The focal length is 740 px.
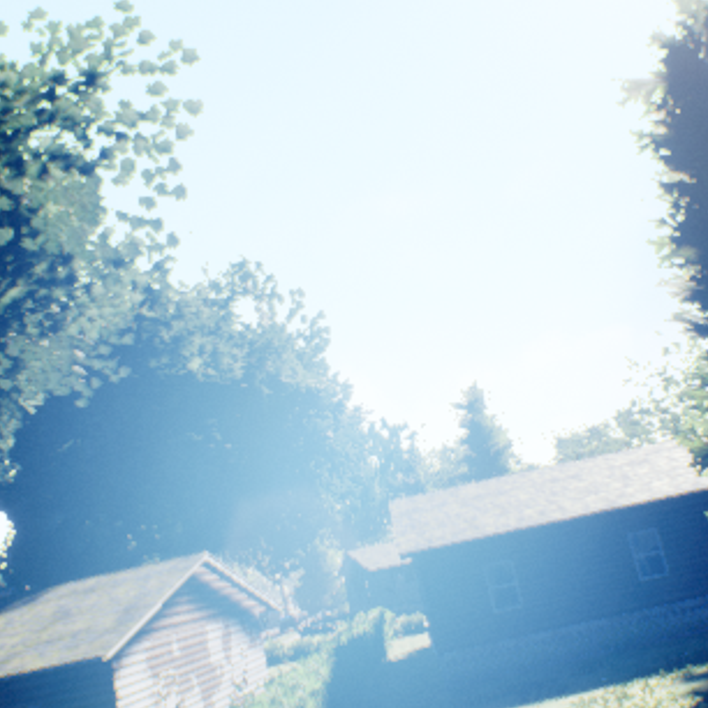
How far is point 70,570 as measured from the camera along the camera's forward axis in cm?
3928

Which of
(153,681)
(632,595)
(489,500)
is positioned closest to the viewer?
(153,681)

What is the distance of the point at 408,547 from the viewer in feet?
78.9

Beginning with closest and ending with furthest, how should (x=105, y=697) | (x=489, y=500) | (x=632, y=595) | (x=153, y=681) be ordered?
(x=105, y=697) → (x=153, y=681) → (x=632, y=595) → (x=489, y=500)

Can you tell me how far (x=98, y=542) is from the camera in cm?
3961

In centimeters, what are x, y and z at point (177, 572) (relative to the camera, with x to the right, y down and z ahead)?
(-534, 669, 2252)

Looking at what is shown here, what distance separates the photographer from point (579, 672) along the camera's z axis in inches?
854

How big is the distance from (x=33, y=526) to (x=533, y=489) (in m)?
28.1

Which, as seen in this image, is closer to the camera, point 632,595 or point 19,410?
point 19,410

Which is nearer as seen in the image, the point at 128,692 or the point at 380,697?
the point at 128,692

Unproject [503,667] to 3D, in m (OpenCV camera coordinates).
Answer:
(5.29, 11.09, 25.55)

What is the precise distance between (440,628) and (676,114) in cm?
1862

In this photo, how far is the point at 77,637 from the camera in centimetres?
1906

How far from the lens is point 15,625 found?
71.0 feet

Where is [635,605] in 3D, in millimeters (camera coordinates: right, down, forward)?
(9336, 8358, 23927)

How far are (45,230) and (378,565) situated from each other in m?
59.4

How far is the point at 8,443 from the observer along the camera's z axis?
20028 mm

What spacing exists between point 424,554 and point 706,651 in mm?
8969

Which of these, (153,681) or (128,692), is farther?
(153,681)

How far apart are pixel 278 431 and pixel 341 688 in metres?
17.5

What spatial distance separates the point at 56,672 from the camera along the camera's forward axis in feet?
62.1

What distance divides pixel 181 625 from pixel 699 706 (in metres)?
14.5

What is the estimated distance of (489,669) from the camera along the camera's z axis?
2571 cm
